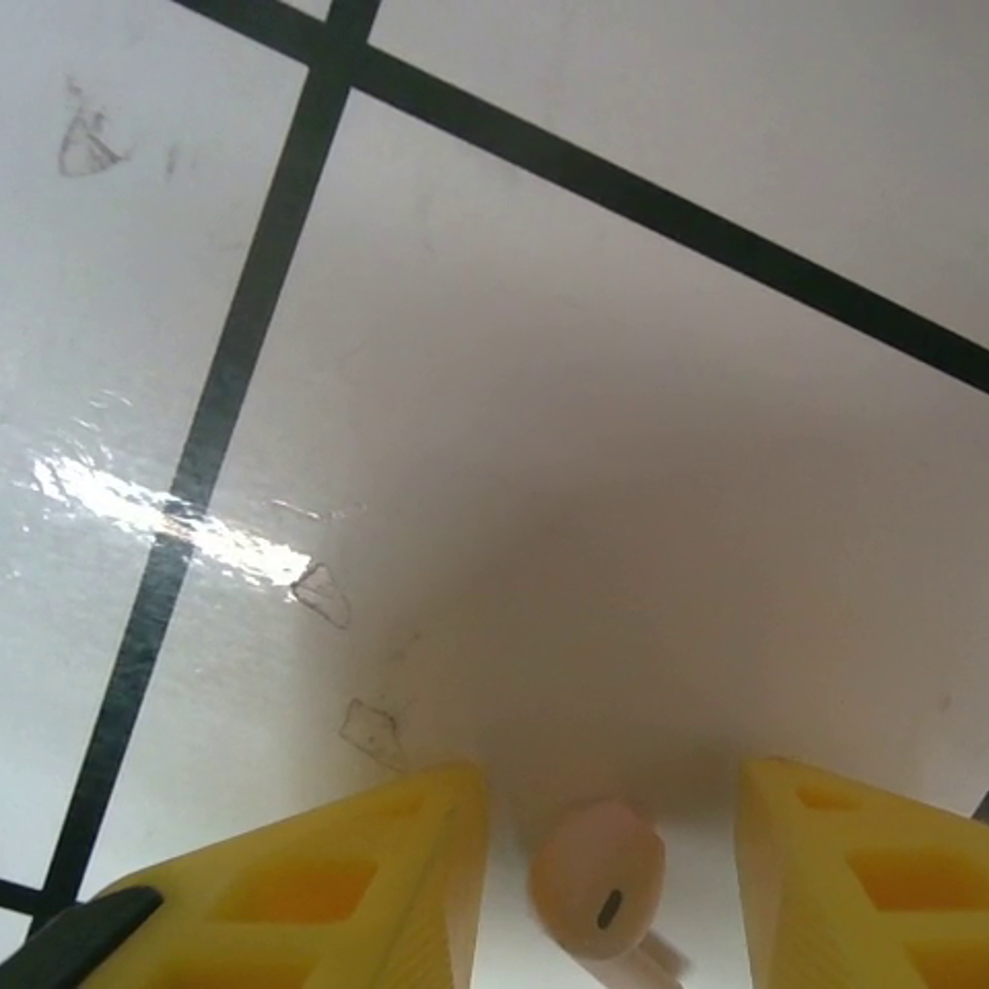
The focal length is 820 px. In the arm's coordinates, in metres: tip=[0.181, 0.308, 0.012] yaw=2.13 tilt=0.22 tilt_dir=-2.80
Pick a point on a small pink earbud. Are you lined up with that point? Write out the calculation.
Small pink earbud: pixel (598, 884)
Spot straight below the gripper: (610, 803)
Offset right in the image ≈ -0.002 m
Offset up in the image ≈ -0.006 m
Image right, in the arm's axes = (cos(yaw), sin(yaw)) = (cos(2.13), sin(2.13)) = (-0.531, 0.848)
Image up, in the arm's axes = (-sin(yaw), cos(yaw)) = (-0.848, -0.531)
Move = offset right * image right + offset up * image up = -0.002 * (-0.531, 0.848) + (-0.006) * (-0.848, -0.531) = (0.006, 0.001) m
Target = tip + move = (0.181, 0.308) + (0.006, 0.001) = (0.187, 0.309) m
Distance to move = sqrt(0.006^2 + 0.001^2) = 0.006 m
Lined up (within 0.02 m)? 0.006 < 0.02, so yes
